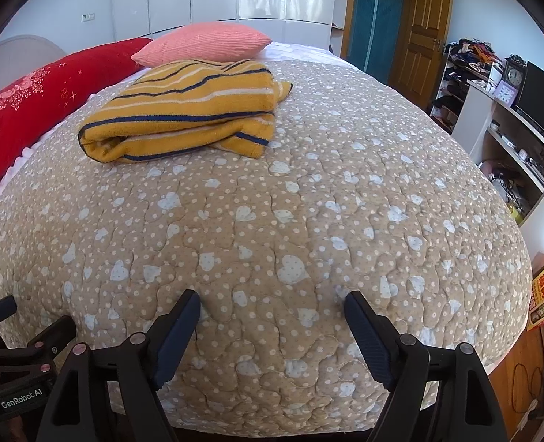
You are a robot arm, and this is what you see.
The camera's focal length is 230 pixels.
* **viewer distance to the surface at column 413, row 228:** 14 cm
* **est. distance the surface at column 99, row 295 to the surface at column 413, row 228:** 23 cm
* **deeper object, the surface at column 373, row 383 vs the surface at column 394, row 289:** The surface at column 394, row 289
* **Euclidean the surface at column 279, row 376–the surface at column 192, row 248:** 9 cm
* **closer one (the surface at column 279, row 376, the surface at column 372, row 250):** The surface at column 279, row 376
